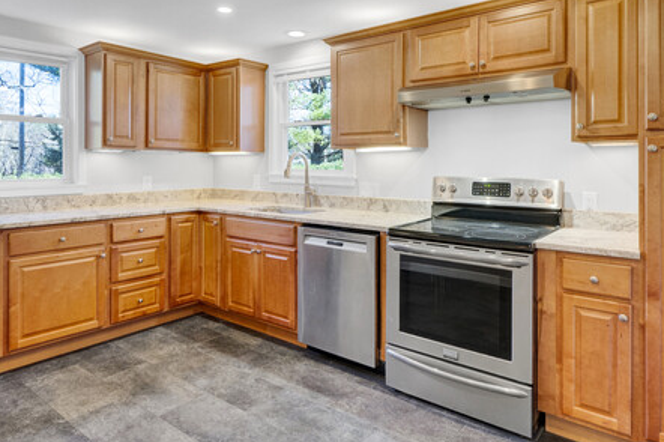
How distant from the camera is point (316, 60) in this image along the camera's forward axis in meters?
4.09

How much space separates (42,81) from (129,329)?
2109 millimetres

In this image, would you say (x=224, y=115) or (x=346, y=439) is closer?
(x=346, y=439)

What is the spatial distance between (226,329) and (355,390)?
4.59 ft

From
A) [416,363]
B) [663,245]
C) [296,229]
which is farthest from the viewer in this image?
[296,229]

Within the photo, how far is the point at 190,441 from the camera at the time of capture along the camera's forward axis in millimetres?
2331

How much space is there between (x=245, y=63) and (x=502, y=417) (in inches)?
134

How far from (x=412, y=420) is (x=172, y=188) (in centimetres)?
315

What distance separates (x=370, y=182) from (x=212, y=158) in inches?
78.3

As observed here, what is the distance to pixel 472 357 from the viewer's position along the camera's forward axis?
2543mm

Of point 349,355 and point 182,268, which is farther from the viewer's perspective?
point 182,268

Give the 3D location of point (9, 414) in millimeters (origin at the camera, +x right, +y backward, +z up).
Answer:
(-1698, -2534, -1012)

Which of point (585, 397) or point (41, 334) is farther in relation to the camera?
point (41, 334)

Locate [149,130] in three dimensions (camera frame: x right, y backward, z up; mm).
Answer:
(-1579, -4064, 788)

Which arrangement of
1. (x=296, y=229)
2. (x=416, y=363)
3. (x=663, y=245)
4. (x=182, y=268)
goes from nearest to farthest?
(x=663, y=245)
(x=416, y=363)
(x=296, y=229)
(x=182, y=268)

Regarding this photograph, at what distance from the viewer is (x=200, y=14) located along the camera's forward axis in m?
3.38

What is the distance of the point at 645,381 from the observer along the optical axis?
2.16 meters

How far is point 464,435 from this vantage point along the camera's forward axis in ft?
8.02

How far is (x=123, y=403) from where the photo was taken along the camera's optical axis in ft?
8.77

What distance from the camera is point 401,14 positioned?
10.8ft

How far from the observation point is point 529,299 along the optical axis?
235cm

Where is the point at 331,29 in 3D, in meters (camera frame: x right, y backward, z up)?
(-0.01, -3.73, 1.52)

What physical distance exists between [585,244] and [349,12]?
215cm
